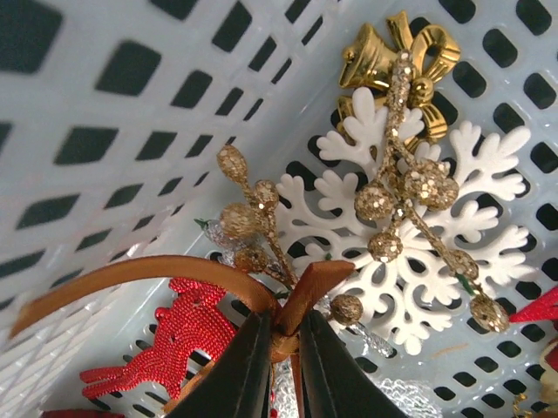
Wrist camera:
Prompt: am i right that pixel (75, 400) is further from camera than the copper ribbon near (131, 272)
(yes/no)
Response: yes

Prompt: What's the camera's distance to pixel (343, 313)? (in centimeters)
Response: 8.7 centimeters

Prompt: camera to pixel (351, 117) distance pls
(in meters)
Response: 0.086 meters

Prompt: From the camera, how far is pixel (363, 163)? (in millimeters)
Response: 90 millimeters

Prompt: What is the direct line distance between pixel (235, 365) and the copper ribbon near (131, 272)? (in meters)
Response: 0.027 meters

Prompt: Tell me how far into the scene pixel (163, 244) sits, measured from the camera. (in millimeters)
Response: 97 millimeters

